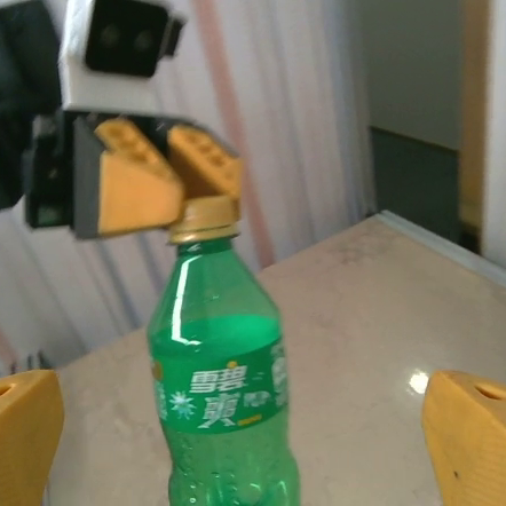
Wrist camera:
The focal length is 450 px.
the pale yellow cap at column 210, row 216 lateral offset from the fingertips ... 1.4 cm to the left
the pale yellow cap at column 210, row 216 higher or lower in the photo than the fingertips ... higher
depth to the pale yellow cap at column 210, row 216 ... 19.2 cm
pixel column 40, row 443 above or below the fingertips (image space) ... below
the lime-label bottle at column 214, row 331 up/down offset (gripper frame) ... 4.8 cm down
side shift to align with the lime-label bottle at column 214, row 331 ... 1.2 cm to the left
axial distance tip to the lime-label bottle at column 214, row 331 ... 7.7 cm
